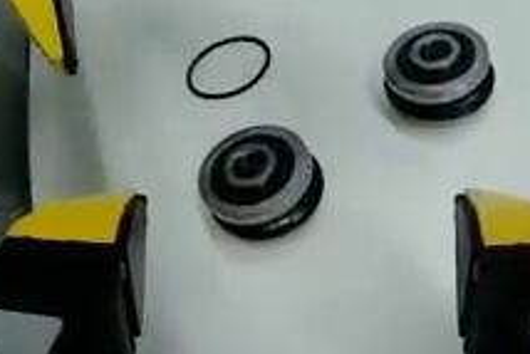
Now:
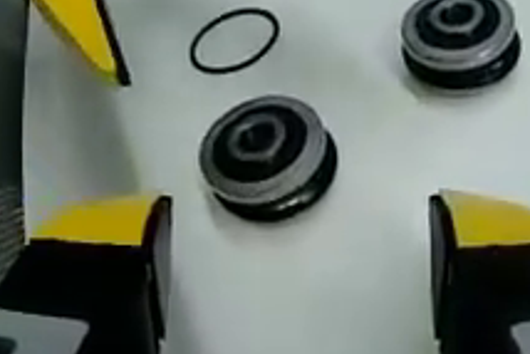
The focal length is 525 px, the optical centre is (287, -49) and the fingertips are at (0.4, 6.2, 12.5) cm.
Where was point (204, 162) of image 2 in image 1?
[202, 186]
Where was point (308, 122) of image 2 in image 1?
[296, 150]
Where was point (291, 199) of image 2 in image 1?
[281, 219]
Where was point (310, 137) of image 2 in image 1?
[298, 163]
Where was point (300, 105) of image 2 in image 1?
[289, 133]
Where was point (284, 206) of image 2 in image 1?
[276, 225]
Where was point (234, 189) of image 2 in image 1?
[230, 211]
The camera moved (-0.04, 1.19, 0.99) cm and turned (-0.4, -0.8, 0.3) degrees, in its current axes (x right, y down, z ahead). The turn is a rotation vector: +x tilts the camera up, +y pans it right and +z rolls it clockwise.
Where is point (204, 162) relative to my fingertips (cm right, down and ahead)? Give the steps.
Match in image 1: (202, 186)
Lens distortion: too large to triangulate
Estimated depth ≈ 15.6 cm
Right of the camera ≈ -2.6 cm
Down from the camera ≈ 6.7 cm
From the fingertips = (right, down, depth) - fingertips = (-2.6, 6.7, 15.6) - (0.4, 6.2, 12.5) = (-3.0, 0.5, 3.1) cm
Would the fingertips close on that exact spot? no
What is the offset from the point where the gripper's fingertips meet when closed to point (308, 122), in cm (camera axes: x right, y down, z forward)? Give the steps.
Match in image 1: (296, 150)
Lens distortion: too large to triangulate
Estimated depth ≈ 15.8 cm
Right of the camera ≈ 0.7 cm
Down from the camera ≈ 5.4 cm
From the fingertips = (right, down, depth) - fingertips = (0.7, 5.4, 15.8) - (0.4, 6.2, 12.5) = (0.3, -0.8, 3.3) cm
Would the fingertips close on that exact spot? no
